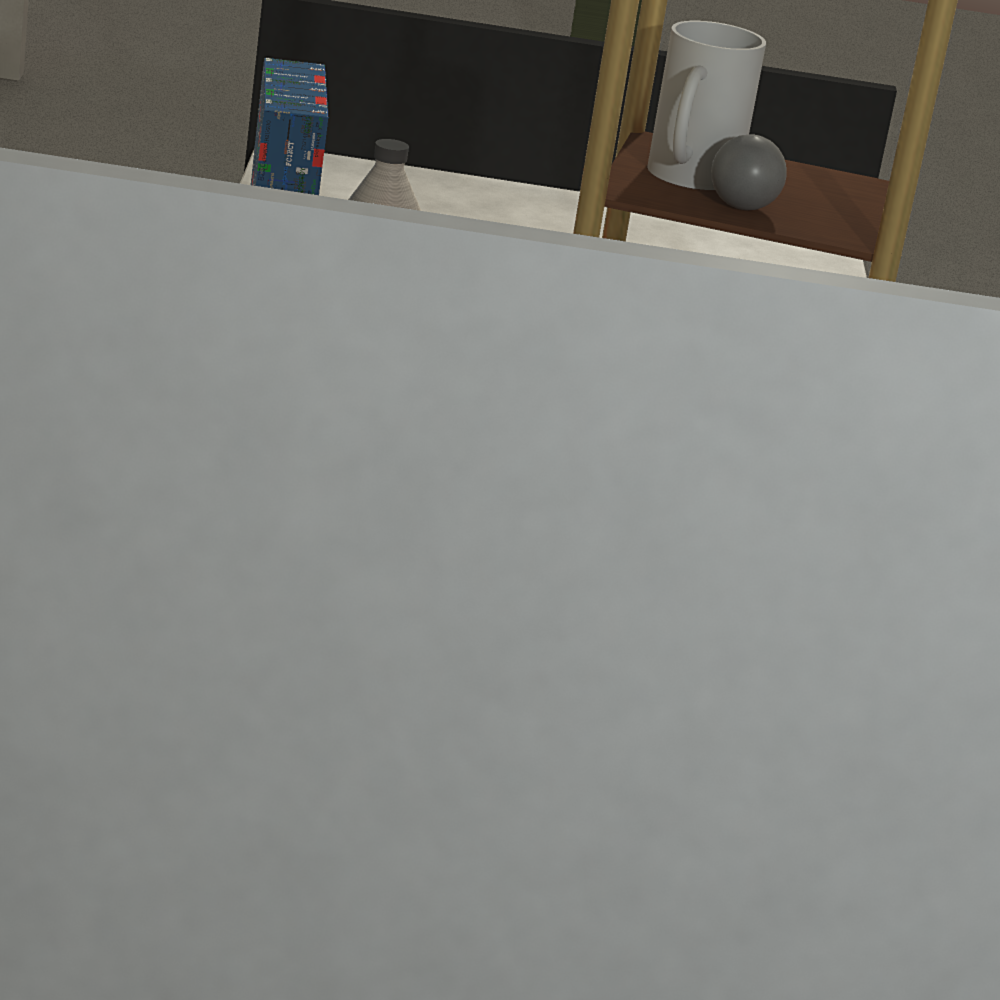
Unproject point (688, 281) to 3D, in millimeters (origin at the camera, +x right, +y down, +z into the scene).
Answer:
(98, -113, 1373)

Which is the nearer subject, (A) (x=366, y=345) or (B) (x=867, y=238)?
(A) (x=366, y=345)

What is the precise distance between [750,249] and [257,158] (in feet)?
2.121

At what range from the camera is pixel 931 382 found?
1.391 m

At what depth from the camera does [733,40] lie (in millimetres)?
2054

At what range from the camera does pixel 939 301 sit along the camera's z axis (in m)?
1.372

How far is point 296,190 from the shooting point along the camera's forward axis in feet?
7.878

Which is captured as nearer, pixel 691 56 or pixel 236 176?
pixel 691 56

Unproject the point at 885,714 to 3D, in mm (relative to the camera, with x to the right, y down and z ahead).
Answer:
(215, 120, 1477)

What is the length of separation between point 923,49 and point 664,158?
241 mm

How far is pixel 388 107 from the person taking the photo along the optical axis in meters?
2.902

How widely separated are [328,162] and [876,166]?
23.64 inches

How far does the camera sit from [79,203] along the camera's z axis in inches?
53.91

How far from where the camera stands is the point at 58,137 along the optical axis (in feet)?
15.445

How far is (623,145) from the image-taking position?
6.918 ft

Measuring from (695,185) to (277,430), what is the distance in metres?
0.703

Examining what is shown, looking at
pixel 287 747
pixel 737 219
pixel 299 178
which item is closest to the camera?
pixel 287 747

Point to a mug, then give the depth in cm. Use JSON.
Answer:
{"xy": [703, 99], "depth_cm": 200.6}
